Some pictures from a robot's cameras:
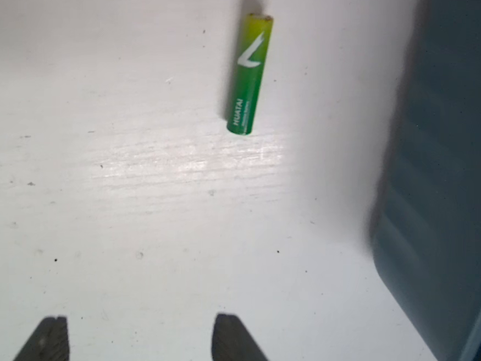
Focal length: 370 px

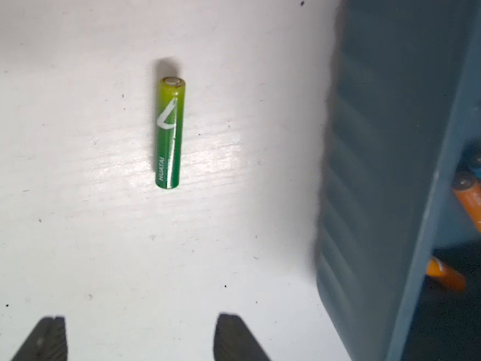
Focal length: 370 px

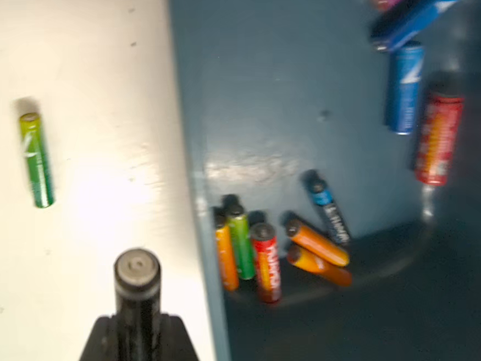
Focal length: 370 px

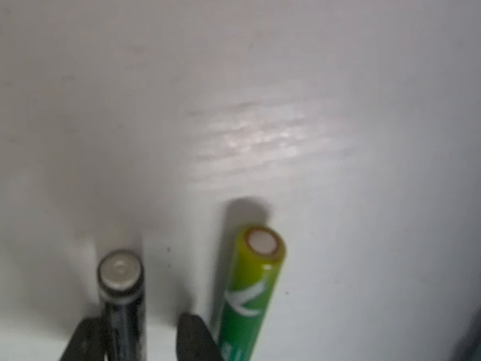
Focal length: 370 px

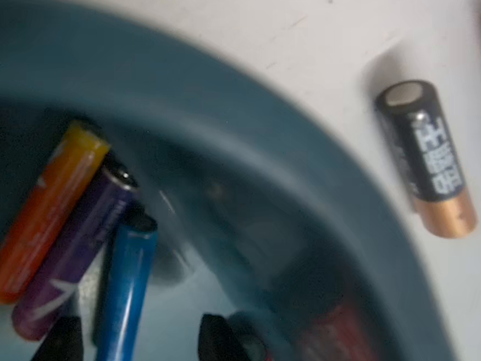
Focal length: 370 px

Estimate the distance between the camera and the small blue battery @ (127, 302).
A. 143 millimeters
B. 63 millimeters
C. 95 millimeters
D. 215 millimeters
C.

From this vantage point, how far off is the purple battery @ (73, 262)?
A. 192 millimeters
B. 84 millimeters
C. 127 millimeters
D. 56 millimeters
B.

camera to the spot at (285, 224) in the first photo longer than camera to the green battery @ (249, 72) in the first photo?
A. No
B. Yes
B.

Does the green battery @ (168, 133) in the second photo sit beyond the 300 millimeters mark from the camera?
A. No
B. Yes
A.

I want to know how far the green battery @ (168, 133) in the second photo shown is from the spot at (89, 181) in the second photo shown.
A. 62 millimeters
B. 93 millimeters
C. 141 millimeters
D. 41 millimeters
D.

